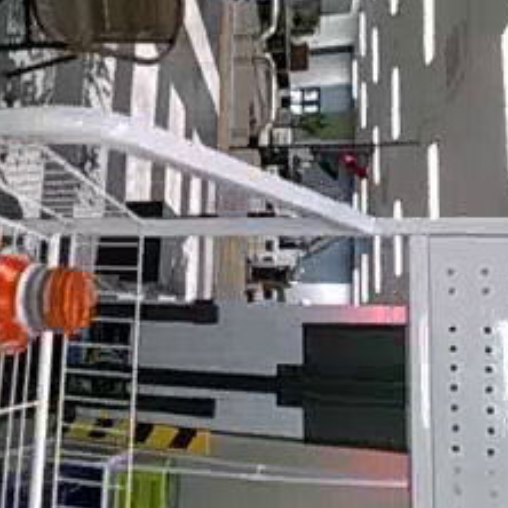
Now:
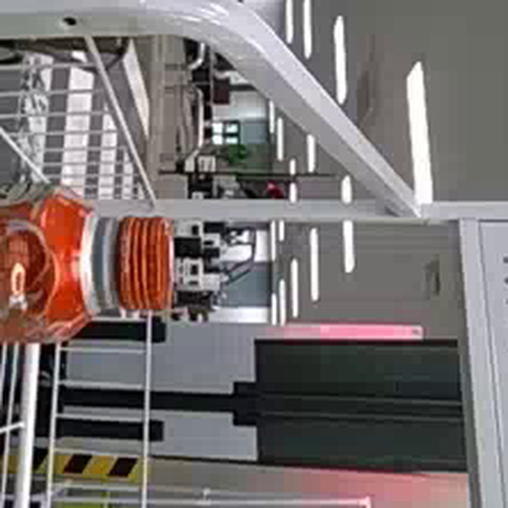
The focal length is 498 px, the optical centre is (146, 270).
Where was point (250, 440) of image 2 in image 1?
[297, 421]
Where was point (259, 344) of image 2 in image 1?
[307, 328]
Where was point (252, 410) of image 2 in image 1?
[298, 392]
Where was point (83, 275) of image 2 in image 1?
[19, 311]
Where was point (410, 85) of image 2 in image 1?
[506, 41]
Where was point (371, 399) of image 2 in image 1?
hidden
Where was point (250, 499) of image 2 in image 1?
[305, 477]
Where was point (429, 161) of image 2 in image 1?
out of view
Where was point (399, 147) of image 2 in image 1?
[491, 111]
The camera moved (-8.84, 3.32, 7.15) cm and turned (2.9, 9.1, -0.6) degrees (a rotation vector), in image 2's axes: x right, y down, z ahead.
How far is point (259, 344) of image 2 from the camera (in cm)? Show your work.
Same point in image 1: (307, 328)
Lens distortion: small
Corrected for the turn = (307, 328) rotated by (-2.9, -9.1, 0.6) degrees = (223, 352)
Shift in x = 223 - 259 = -36 px
Pixels from centre = 223 - 146 = 77 px
Depth = (focal length * move right - pixels from centre * move ahead) / shift = (498 * (-8.84) - 77 * 7.15) / (-36) = (-4402.32 - 550.55) / (-36) = -4952.87 / (-36) = 137.6 cm
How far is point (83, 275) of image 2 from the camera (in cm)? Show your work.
Same point in image 1: (19, 311)
Lens distortion: small
Corrected for the turn = (19, 311) rotated by (-2.9, -9.1, 0.6) degrees = (-71, 338)
Shift in x = -71 - 83 = -154 px
Pixels from centre = -71 - 146 = -217 px
Depth = (focal length * move right - pixels from centre * move ahead) / shift = (498 * (-8.84) - (-217) * 7.15) / (-154) = (-4402.32 - (-1551.55)) / (-154) = -2850.77 / (-154) = 18.5 cm
